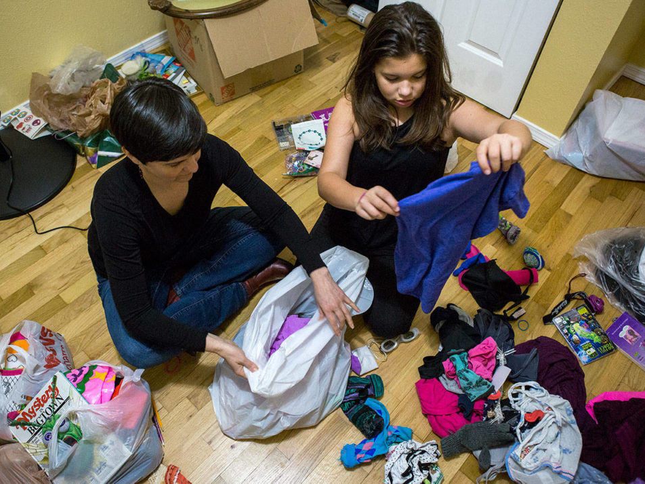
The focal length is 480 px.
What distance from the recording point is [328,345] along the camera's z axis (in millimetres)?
1315

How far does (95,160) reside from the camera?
78.3 inches

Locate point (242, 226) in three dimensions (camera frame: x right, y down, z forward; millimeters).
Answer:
(-254, -48, 1527)

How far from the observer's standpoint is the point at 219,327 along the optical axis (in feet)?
5.13

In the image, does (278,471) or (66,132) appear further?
(66,132)

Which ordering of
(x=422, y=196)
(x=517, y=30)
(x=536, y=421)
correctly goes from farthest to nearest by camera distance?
1. (x=517, y=30)
2. (x=536, y=421)
3. (x=422, y=196)

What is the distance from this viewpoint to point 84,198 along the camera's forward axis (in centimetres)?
189

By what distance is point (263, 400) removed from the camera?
50.0 inches

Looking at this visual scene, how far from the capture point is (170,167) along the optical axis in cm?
104

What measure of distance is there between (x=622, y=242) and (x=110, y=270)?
1.63 metres

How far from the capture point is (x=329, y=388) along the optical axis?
137cm

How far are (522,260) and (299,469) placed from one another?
102 centimetres

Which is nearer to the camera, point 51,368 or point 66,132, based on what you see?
point 51,368

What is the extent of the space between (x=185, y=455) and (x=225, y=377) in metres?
0.25

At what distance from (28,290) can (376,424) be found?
124cm

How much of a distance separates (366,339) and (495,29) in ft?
4.29

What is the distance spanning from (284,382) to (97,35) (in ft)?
6.17

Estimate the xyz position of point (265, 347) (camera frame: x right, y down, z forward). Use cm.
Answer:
(-15, 28, 130)

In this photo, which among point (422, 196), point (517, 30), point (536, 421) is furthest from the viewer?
point (517, 30)

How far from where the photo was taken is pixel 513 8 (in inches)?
69.6

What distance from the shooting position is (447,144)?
1.26m

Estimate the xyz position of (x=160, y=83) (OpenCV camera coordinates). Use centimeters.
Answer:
(-34, -33, 100)

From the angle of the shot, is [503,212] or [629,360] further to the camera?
[503,212]
